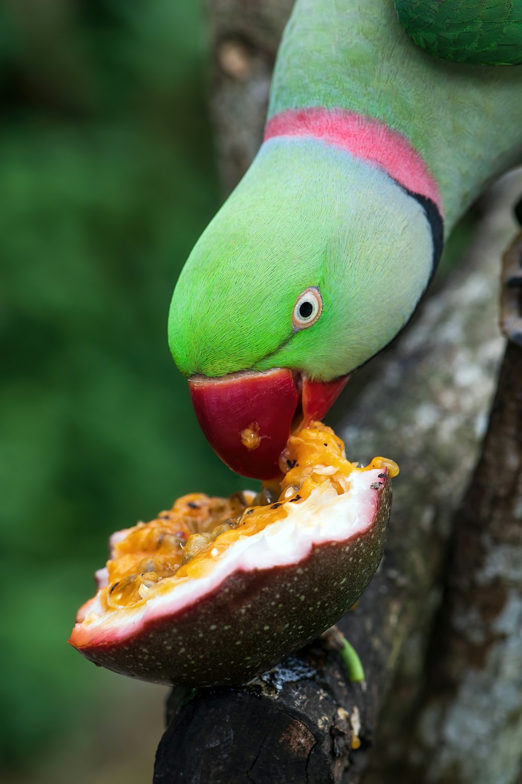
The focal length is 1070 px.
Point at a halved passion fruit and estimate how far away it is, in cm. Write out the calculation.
Position in the image: (241, 572)
Edge pixels: (89, 657), (396, 471)
Size in pixels = sqrt((396 - 89)^2 + (657 - 471)^2) = 359 px
True size: about 7.2 cm
Distance = focal length * true size / size in pixels = 1070 * 7.2 / 359 = 21.5 cm
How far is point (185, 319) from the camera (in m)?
0.233
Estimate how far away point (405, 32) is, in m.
0.267
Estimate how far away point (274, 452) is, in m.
0.245
